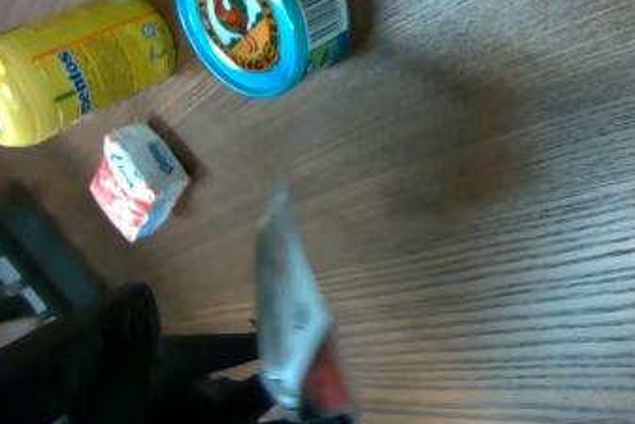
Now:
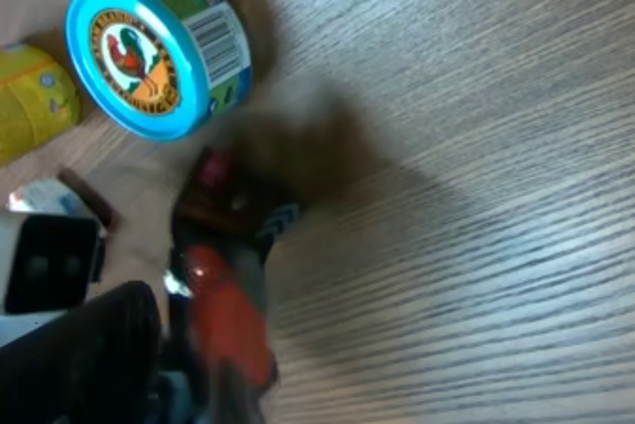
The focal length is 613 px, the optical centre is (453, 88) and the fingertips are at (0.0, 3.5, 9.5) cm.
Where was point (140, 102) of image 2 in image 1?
[239, 58]
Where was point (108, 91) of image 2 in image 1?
[209, 44]
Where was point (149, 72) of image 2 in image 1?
[251, 29]
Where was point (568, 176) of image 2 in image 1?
out of view
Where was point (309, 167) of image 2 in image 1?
[394, 135]
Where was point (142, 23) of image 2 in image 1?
out of view
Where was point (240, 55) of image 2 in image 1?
[339, 19]
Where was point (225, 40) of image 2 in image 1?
[326, 3]
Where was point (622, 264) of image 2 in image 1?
out of view
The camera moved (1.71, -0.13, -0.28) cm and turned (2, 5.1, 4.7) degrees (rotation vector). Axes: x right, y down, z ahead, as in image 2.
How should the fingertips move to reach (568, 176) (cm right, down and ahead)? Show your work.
Same point in image 1: out of view, so can't triangulate
Depth ≈ 23.2 cm
Right of the camera = (x - centre x) * depth / focal length = (568 - 453) * 23.2 / 613 = 4.4 cm
Down from the camera = (y - centre y) * depth / focal length = (176 - 88) * 23.2 / 613 = 3.3 cm
Offset = (right, down, depth) - fingertips = (4.4, 3.3, 23.2) - (0.0, 3.5, 9.5) = (4.4, -0.2, 13.7) cm
Between the fingers? no
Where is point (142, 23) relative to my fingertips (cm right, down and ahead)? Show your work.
Same point in image 1: out of view, so can't triangulate
Depth ≈ 23.9 cm
Right of the camera = (x - centre x) * depth / focal length = (142 - 453) * 23.9 / 613 = -12.1 cm
Down from the camera = (y - centre y) * depth / focal length = (23 - 88) * 23.9 / 613 = -2.5 cm
Offset = (right, down, depth) - fingertips = (-12.1, -2.5, 23.9) - (0.0, 3.5, 9.5) = (-12.1, -6.0, 14.4) cm
Between the fingers? no
